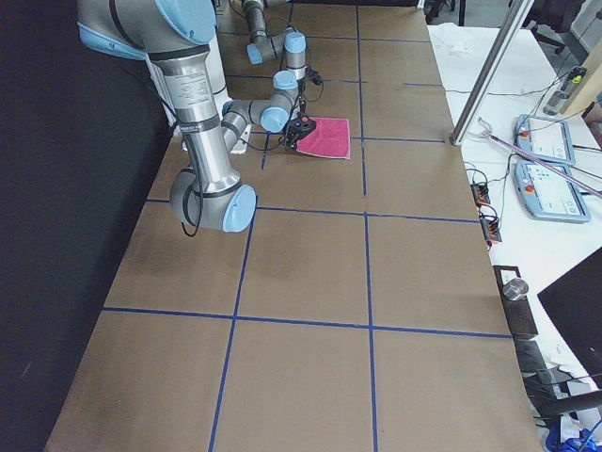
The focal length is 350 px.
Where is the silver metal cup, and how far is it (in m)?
(516, 288), 1.087 m
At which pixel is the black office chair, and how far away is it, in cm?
(551, 19), 301.0 cm
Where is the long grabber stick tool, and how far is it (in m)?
(489, 132), 1.618 m
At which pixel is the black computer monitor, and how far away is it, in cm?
(575, 299), 87.9 cm
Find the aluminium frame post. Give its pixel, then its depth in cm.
(518, 15), 101.4 cm
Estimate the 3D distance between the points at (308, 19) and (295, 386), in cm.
198.4
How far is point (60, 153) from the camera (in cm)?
91.4
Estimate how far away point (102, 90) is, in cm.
107.1
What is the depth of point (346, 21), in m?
2.055
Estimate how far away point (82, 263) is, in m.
1.066
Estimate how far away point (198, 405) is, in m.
0.891
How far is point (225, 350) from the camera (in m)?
0.967
